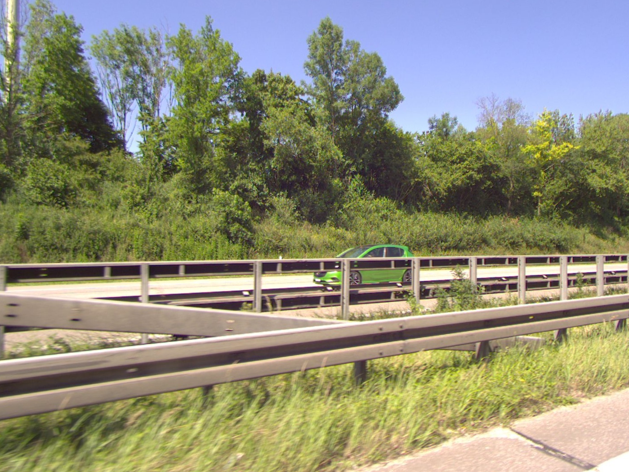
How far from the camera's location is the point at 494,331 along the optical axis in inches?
172

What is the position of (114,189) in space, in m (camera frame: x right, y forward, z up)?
(-12.36, 27.59, 2.77)

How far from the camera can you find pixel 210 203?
29966 millimetres

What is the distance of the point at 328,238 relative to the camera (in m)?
30.6

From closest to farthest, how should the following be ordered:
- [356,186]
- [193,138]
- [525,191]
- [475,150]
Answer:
1. [193,138]
2. [356,186]
3. [475,150]
4. [525,191]

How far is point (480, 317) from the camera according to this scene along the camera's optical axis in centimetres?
436

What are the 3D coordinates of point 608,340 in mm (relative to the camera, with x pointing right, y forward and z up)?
(3333, 4962, -1133)

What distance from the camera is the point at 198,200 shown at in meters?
29.9

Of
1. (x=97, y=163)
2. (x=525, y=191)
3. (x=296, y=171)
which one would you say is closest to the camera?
(x=97, y=163)

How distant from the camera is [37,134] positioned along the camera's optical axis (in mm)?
27552

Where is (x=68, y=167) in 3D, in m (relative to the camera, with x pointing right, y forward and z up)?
(-15.72, 28.51, 4.23)

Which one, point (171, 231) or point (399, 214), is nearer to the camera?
point (171, 231)

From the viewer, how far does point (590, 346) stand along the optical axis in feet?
15.2

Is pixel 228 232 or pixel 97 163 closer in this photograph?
pixel 228 232

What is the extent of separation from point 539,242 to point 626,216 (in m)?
23.0

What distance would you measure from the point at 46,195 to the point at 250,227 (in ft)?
37.7

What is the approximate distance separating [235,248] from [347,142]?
16.2 m

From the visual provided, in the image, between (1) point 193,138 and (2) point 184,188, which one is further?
(1) point 193,138

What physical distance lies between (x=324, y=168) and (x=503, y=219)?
20.0 meters

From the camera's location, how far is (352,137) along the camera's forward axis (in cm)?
3723

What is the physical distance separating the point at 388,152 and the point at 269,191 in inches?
541

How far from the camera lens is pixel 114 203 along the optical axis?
27.4 m

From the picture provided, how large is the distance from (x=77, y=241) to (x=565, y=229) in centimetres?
4218
